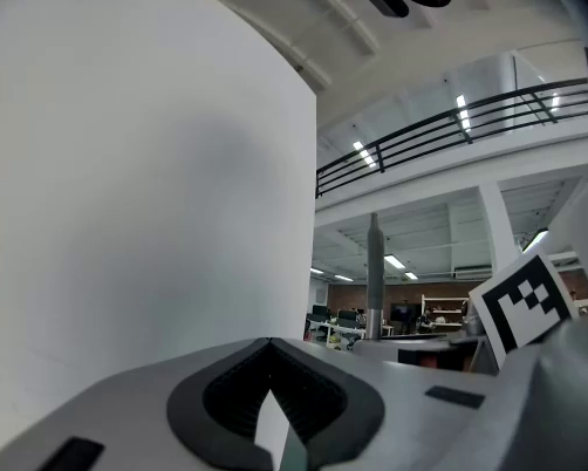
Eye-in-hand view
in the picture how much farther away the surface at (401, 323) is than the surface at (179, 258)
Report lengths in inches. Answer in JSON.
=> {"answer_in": 215.8}
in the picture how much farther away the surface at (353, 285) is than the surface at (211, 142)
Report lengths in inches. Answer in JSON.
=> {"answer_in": 269.8}
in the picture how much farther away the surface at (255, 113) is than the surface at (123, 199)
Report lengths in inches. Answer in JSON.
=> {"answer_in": 9.0}
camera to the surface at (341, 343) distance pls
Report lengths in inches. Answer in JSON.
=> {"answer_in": 210.2}
